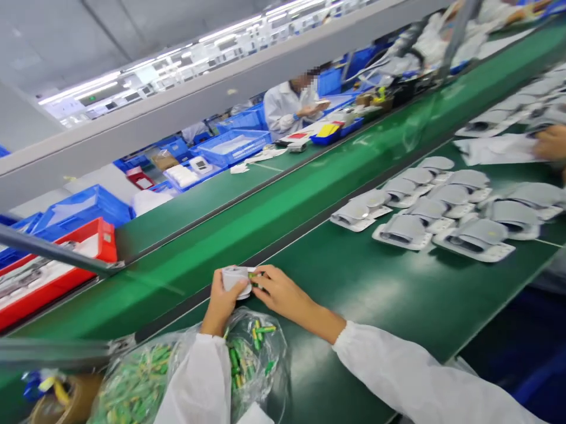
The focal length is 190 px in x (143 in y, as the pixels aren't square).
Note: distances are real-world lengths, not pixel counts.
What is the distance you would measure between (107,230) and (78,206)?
0.81m

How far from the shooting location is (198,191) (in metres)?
0.99

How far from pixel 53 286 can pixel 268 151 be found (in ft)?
4.08

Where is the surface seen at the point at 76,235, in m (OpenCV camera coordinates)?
(-1.127, 0.169, 0.787)

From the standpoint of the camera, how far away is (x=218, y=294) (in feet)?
1.26

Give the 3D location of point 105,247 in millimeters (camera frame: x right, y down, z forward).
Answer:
(-736, 200, 625)

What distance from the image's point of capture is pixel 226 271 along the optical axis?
407 mm

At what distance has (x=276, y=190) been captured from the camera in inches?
31.30

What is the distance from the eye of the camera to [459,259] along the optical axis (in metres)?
0.48

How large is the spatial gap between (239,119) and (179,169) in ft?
5.21

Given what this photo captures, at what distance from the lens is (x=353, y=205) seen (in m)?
0.54

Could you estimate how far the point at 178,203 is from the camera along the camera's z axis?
0.89m

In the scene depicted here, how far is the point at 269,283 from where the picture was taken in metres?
0.38

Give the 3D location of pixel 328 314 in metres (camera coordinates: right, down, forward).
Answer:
(0.076, 0.243, 0.354)

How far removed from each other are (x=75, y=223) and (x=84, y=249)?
0.974ft

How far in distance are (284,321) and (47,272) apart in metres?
1.11

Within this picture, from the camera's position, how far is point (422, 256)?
0.51 m

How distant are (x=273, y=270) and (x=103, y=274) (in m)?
0.67
